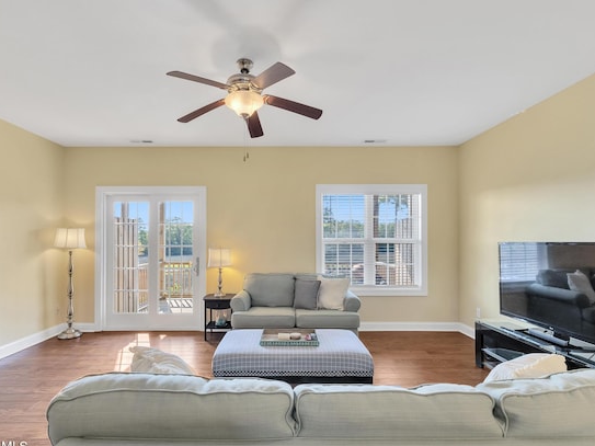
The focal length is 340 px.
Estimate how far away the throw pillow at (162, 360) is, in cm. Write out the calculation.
Opposite edges: (130, 367), (194, 371)
True span ≈ 26.7 cm
Span in pixels = √((194 - 130)² + (371 - 367)²) = 64 px
Depth = focal length · true span / span in pixels = 340 · 26.7 / 64 = 141.8 cm
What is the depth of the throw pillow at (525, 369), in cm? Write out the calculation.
Opposite edges: (487, 374), (567, 367)
True span ≈ 31.5 cm
Span in pixels = √((567 - 487)² + (374 - 367)²) = 80 px
Depth = focal length · true span / span in pixels = 340 · 31.5 / 80 = 133.9 cm
